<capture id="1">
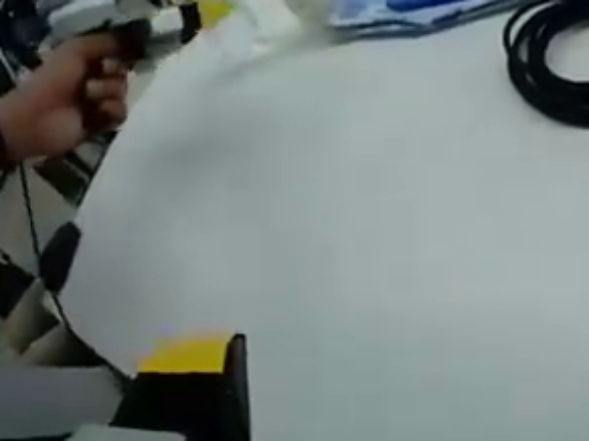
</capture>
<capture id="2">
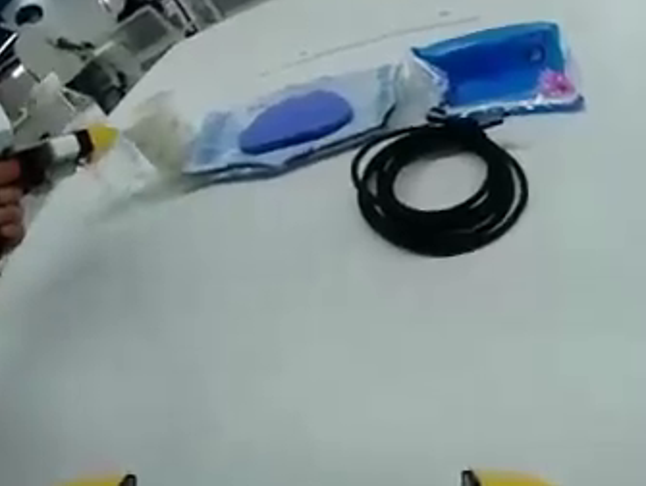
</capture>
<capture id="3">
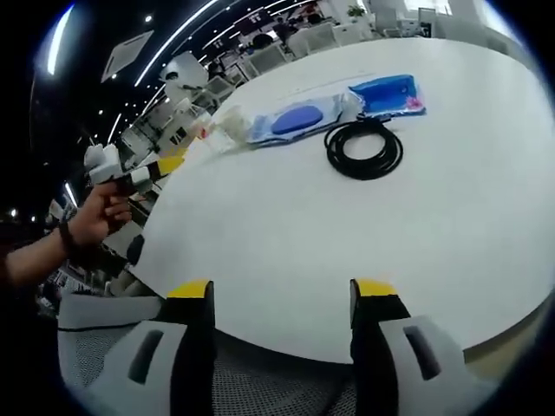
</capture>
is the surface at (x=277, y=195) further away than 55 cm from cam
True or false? False.
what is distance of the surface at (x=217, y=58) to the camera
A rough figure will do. Roughly 255 cm.
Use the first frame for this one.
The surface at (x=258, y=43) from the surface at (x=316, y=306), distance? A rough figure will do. Roughly 34 cm.
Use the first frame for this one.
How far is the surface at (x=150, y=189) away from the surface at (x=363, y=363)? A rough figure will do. Roughly 33 cm.
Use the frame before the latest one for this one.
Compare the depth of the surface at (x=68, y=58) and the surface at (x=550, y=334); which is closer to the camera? The surface at (x=550, y=334).
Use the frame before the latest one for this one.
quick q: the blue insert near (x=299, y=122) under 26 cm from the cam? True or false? False.
